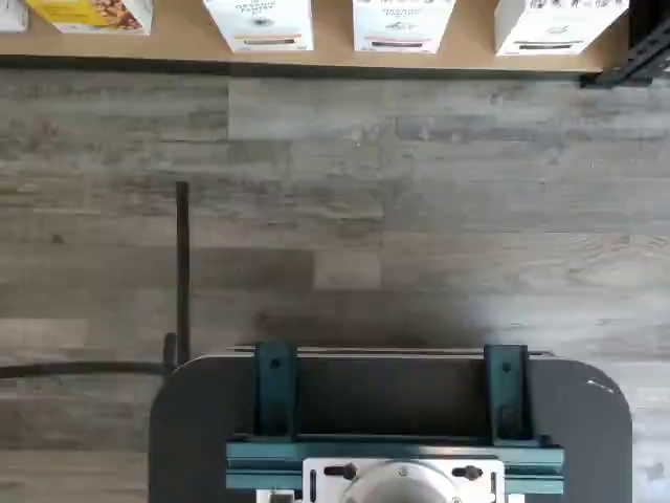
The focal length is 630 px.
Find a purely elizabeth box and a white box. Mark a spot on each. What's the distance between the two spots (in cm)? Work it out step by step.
Purely elizabeth box: at (252, 25), depth ≈ 82.1 cm
White box: at (531, 26), depth ≈ 79.6 cm
Offset in the image plane ≈ 35.3 cm
Depth offset = 82.1 − 79.6 = 2.5 cm
Distance = √(offset in the image plane² + depth offset²) = √(35.3² + 2.5²) = 35.4 cm
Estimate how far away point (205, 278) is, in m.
1.00
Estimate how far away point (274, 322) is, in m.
0.99
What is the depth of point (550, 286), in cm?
98.6
